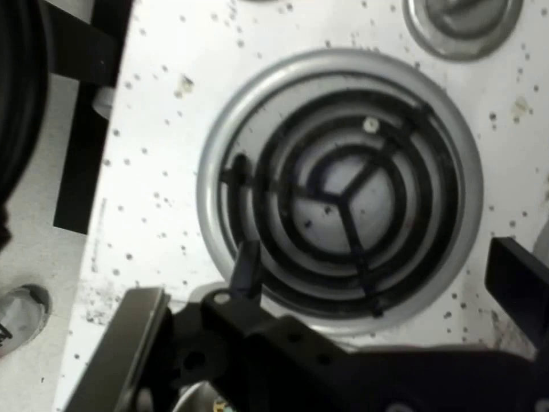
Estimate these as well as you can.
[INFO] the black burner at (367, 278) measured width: 98 millimetres
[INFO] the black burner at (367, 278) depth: 203 millimetres
